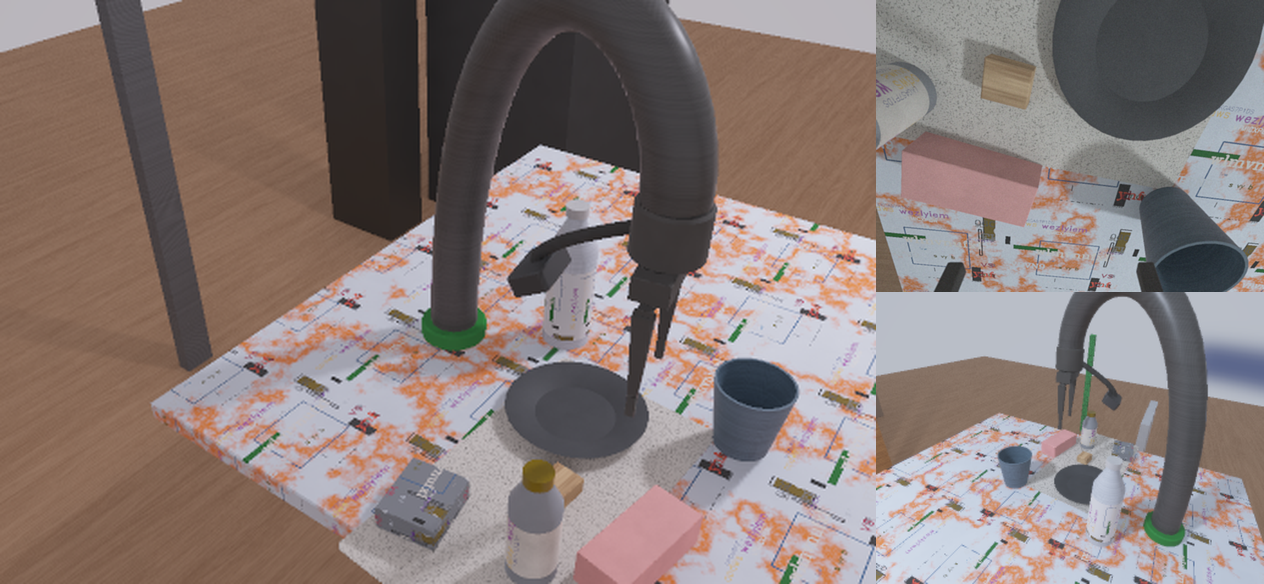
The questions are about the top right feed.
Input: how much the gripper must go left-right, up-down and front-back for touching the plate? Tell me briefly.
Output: Head 85 millimetres to the right, 81 millimetres up and 146 millimetres forward.
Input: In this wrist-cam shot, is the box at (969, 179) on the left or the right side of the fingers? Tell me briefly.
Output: Pretty sure it's left.
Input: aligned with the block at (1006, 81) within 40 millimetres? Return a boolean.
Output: false
